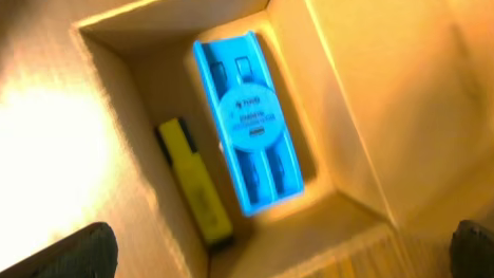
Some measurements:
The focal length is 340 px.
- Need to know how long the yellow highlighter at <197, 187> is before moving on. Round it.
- ~11 centimeters
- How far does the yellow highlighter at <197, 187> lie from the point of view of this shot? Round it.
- ~29 centimeters
